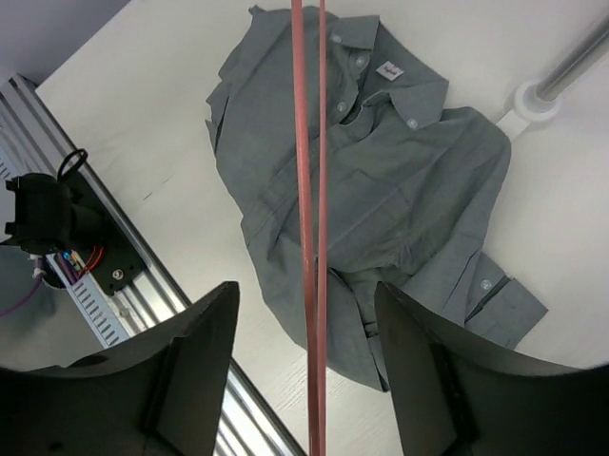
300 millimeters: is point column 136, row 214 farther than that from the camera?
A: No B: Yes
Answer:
B
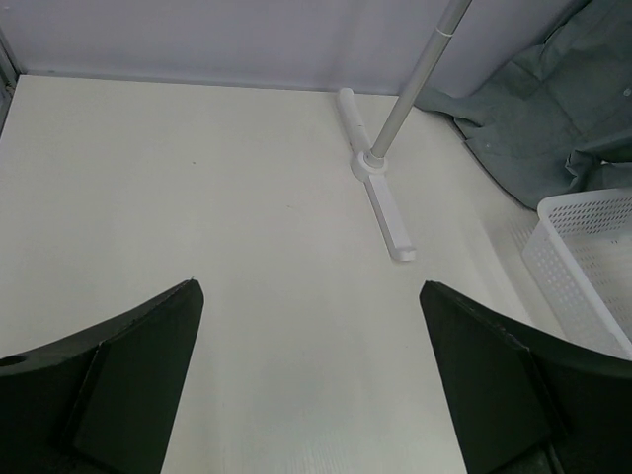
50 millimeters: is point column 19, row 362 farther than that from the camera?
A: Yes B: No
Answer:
A
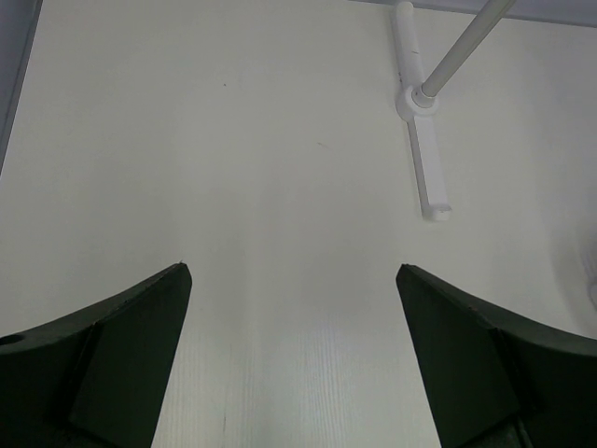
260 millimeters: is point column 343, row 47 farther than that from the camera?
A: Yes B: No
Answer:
A
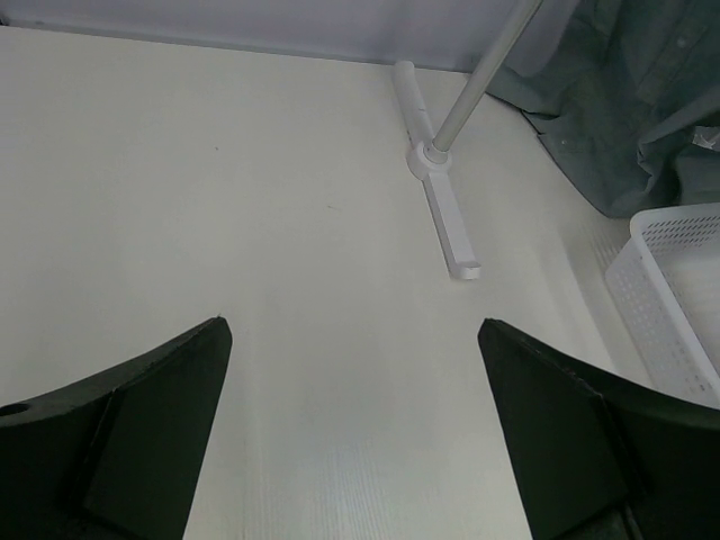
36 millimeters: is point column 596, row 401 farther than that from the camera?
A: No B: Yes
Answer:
B
